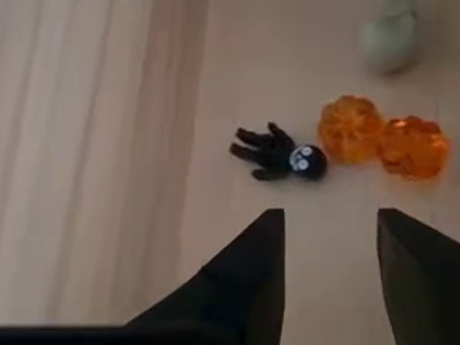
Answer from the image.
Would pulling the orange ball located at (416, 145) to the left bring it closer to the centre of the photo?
Yes.
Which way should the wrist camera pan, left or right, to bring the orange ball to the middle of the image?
Right.
